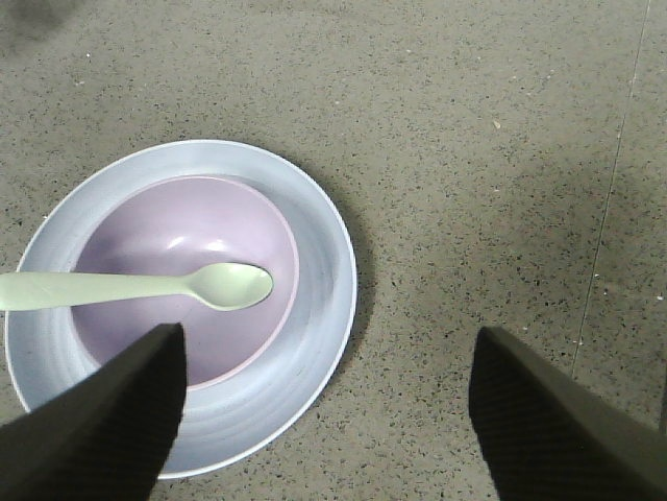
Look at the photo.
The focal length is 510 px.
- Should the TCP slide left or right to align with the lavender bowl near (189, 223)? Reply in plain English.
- That's left.
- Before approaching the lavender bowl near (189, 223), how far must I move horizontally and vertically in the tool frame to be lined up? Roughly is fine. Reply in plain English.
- The gripper should go 10 cm left and 5 cm down.
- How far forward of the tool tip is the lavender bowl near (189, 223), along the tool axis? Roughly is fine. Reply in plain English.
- Approximately 24 cm.
